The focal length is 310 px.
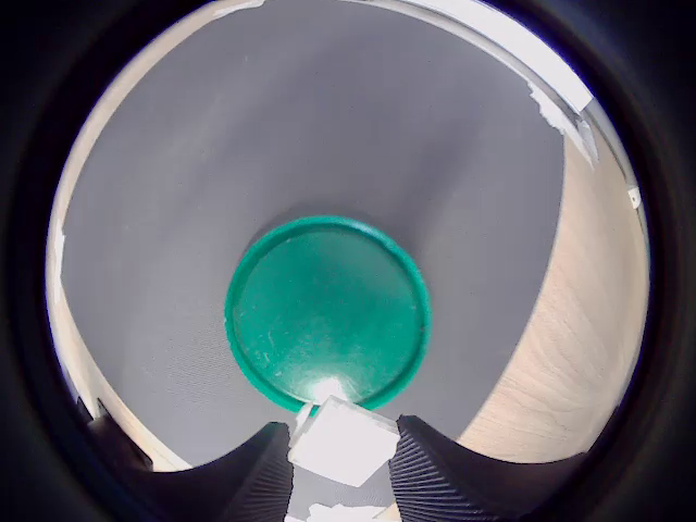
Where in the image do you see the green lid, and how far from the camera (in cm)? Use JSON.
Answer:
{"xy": [325, 312], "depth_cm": 12.7}

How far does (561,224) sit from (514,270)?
2.31 inches

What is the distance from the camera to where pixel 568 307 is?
14.0 centimetres

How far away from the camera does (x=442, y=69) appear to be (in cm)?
14.7

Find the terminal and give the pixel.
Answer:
(343, 440)

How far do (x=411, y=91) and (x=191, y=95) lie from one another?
143mm

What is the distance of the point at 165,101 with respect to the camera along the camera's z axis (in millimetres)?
133

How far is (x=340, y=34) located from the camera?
14.6cm

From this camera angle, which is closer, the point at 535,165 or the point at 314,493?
the point at 314,493

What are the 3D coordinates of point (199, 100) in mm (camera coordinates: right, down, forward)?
(-97, -108, 135)

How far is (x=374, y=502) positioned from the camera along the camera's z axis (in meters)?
0.124

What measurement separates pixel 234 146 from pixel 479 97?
0.499 feet

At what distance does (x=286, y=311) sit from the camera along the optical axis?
0.414ft

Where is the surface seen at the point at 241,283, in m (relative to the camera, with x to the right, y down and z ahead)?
(-0.046, 0.006, 0.124)

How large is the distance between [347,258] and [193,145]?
0.356 feet

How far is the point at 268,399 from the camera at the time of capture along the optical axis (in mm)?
126

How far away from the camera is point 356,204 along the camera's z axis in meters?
0.135
